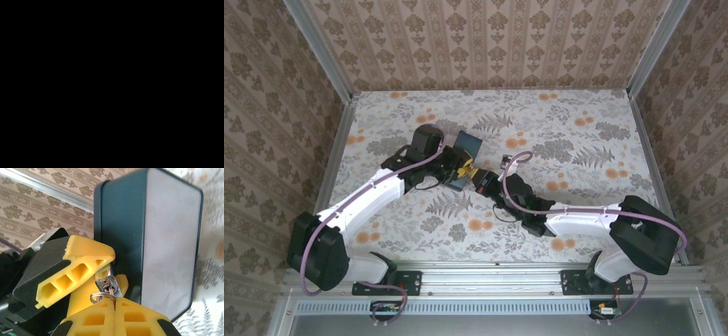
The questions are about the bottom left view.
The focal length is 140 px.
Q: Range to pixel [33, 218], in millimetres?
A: It's 632 millimetres away.
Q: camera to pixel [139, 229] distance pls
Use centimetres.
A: It's 11.7 centimetres away.
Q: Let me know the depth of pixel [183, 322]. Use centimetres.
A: About 22.2 centimetres.
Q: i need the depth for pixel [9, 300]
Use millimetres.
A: Approximately 83 millimetres.
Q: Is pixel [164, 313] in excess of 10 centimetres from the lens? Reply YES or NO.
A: YES.
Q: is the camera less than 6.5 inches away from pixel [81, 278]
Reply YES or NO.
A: YES.
